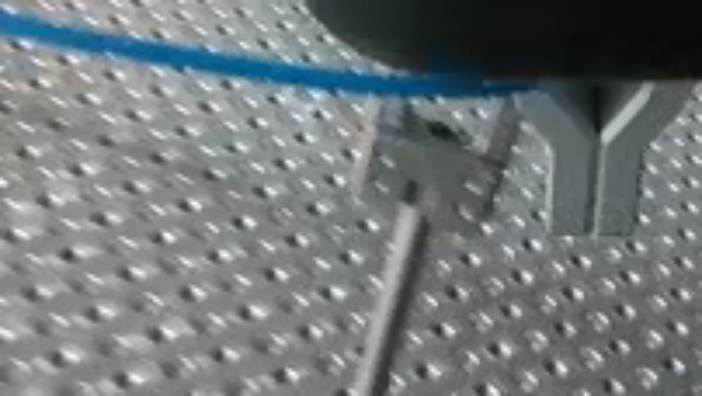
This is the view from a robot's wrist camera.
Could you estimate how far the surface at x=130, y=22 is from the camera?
Estimated at 18.9 in.

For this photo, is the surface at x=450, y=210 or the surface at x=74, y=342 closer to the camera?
That's the surface at x=450, y=210.

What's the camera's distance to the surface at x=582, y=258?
15.7 in, roughly.

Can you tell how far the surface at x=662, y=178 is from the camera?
Close to 17.7 in.

